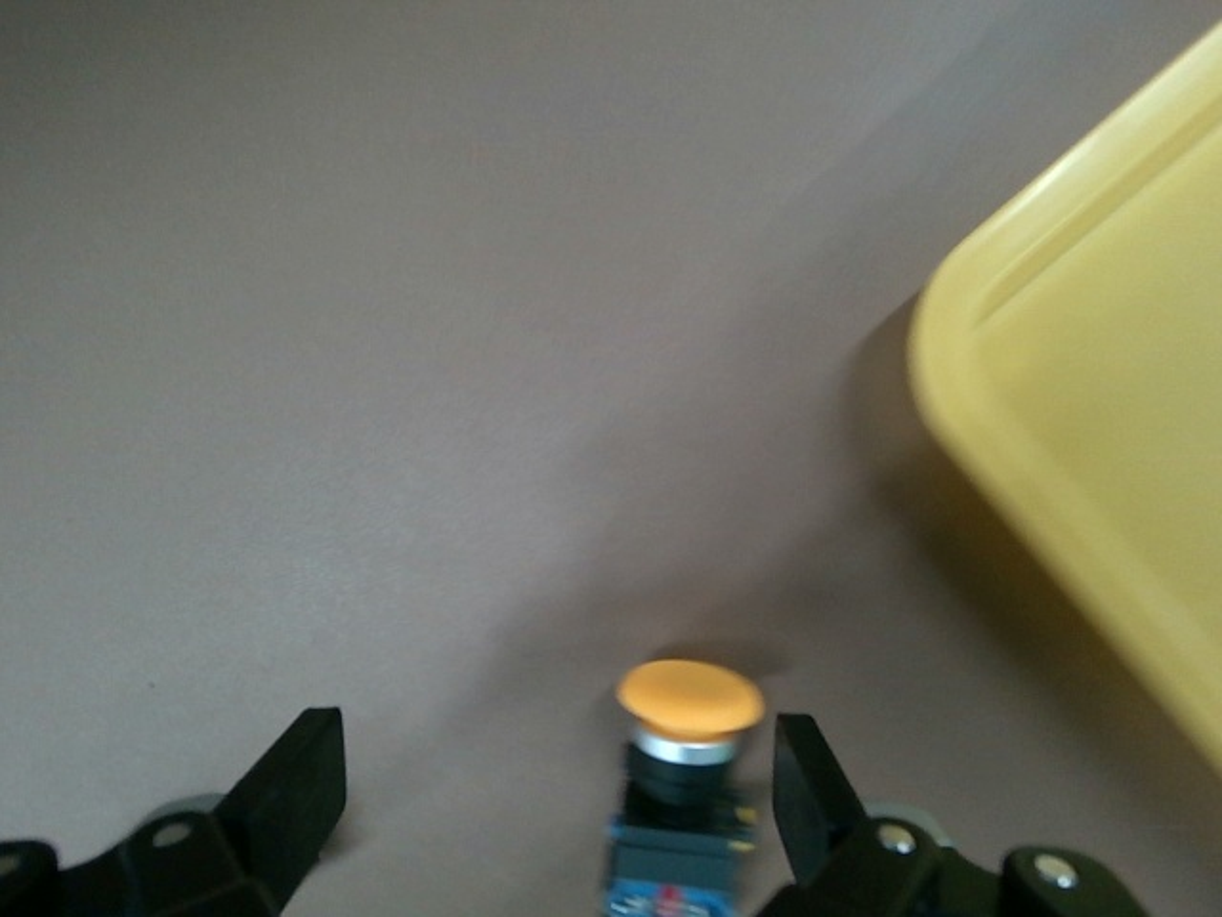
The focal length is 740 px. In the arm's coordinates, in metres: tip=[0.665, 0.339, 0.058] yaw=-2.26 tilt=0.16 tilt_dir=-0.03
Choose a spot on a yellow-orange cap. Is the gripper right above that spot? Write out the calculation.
Yellow-orange cap: pixel (690, 702)
Going straight down, the gripper lands at: (600, 654)
Offset right in the image ≈ 0.028 m
Offset up in the image ≈ -0.007 m
Image right, in the arm's axes = (cos(yaw), sin(yaw)) = (cos(-2.26), sin(-2.26)) = (-0.636, -0.772)
Image up, in the arm's axes = (-sin(yaw), cos(yaw)) = (0.772, -0.636)
Move = offset right · image right + offset up · image up = 0.028 · (-0.636, -0.772) + (-0.007) · (0.772, -0.636) = (-0.023, -0.017) m
Target = tip + move = (0.665, 0.339) + (-0.023, -0.017) = (0.642, 0.322) m
Distance to move = √((-0.023)² + (-0.017)²) = 0.029 m
Lined up (within 0.02 m)? 0.029 ≥ 0.02, so no
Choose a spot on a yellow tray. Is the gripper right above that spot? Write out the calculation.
Yellow tray: pixel (1066, 342)
Going straight down, the gripper lands at: (600, 654)
Offset right in the image ≈ 0.140 m
Offset up in the image ≈ 0.093 m
Image right, in the arm's axes = (cos(yaw), sin(yaw)) = (cos(-2.26), sin(-2.26)) = (-0.636, -0.772)
Image up, in the arm's axes = (-sin(yaw), cos(yaw)) = (0.772, -0.636)
Move = offset right · image right + offset up · image up = 0.140 · (-0.636, -0.772) + 0.093 · (0.772, -0.636) = (-0.017, -0.167) m
Target = tip + move = (0.665, 0.339) + (-0.017, -0.167) = (0.648, 0.172) m
Distance to move = √((-0.017)² + (-0.167)²) = 0.168 m
Lined up (within 0.02 m)? 0.168 ≥ 0.02, so no
